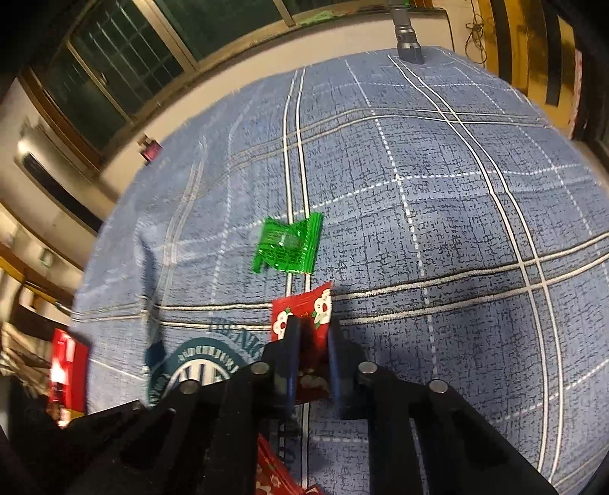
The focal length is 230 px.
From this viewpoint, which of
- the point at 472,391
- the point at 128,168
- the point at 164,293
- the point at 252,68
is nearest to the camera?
the point at 472,391

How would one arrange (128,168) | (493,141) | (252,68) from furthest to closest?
(128,168) > (252,68) > (493,141)

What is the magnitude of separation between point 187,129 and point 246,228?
0.414 metres

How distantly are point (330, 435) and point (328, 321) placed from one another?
6.8 centimetres

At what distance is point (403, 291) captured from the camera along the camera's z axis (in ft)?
0.410

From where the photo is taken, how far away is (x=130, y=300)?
0.230 m

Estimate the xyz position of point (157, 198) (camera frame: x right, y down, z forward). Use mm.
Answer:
(-227, -93, 284)

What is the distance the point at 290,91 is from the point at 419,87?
0.556 feet

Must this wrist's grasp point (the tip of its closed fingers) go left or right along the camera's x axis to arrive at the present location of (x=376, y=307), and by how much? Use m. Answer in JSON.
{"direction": "right", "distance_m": 0.036}

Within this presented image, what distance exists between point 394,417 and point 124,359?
0.283 meters

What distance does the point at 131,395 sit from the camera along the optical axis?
161 mm

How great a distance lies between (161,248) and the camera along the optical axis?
0.232m

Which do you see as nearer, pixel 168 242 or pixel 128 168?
pixel 168 242

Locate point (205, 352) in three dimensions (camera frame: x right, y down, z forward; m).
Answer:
(-0.080, 0.069, 0.156)

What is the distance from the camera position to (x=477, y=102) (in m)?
0.162

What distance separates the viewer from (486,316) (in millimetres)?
99

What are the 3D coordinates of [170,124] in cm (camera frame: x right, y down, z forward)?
(-89.1, -87.2, 110.7)

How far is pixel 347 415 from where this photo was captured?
64mm

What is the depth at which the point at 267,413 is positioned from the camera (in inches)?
2.49

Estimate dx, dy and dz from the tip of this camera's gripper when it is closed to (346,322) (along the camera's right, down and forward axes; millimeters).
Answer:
(20, -2, 1)

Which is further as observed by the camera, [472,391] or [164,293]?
[164,293]

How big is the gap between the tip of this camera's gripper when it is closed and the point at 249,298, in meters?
0.058

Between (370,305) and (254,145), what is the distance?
19.7 cm

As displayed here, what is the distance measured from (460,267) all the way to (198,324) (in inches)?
7.56

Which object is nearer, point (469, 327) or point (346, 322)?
point (469, 327)

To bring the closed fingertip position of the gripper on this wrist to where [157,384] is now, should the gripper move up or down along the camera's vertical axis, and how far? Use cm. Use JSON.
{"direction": "down", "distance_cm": 6.6}

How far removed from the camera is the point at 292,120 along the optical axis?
0.697ft
